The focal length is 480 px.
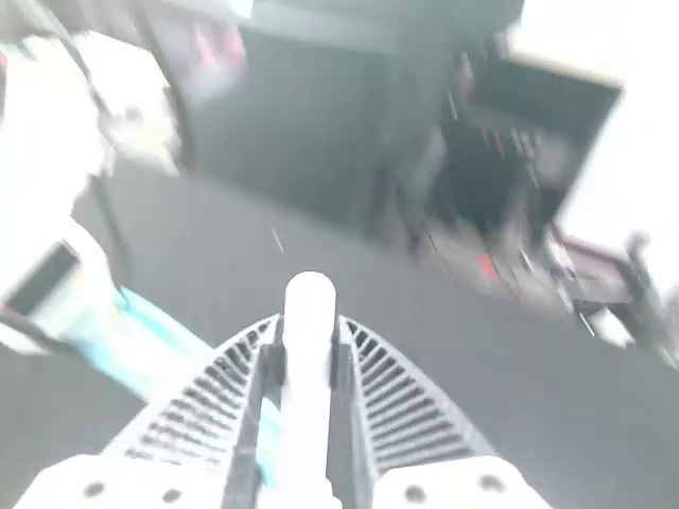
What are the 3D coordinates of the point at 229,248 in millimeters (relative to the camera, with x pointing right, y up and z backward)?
(-122, 2, -564)

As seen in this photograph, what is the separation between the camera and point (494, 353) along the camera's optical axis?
0.459m

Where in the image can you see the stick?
(309, 298)

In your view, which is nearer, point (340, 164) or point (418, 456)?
point (418, 456)

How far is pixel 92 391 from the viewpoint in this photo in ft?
1.359

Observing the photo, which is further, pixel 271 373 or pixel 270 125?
pixel 270 125

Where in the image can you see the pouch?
(137, 340)

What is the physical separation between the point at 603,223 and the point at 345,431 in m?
1.393

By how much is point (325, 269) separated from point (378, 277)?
6.0cm

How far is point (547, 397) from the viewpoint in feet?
1.395

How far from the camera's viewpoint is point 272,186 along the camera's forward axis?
32.34 inches

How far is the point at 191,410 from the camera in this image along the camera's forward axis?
9.4cm

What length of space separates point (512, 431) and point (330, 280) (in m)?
0.231

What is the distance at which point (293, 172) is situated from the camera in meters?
0.793

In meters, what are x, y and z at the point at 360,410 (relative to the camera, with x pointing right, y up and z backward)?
(0.005, -0.033, -0.098)

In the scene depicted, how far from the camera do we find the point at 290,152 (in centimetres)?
77.4

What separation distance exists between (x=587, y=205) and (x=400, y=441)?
5.309ft

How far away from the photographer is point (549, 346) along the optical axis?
46.7 centimetres
